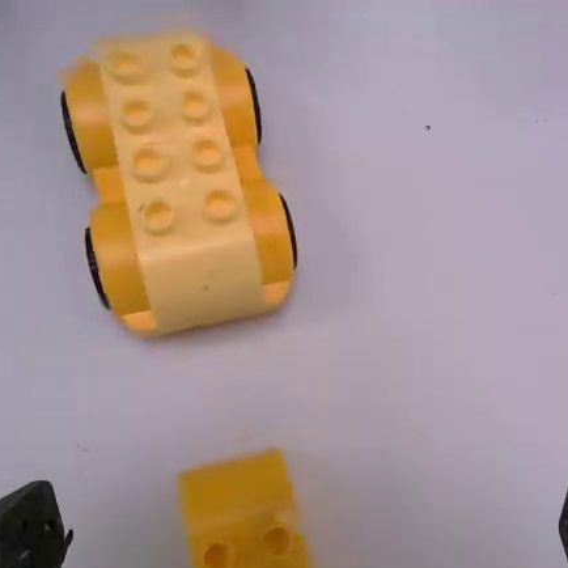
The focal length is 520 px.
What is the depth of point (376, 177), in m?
0.20
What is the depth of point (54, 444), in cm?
15.7
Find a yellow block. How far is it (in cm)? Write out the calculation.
Pixel: (249, 542)
Endpoints: (191, 559), (304, 537)
Apparent span = sqrt((304 - 191)^2 + (559 - 537)^2) = 115 px
Actual span: about 3.0 cm
Distance = focal length * actual span / apparent span = 520 * 3.0 / 115 = 13.6 cm
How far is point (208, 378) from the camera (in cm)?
16.8
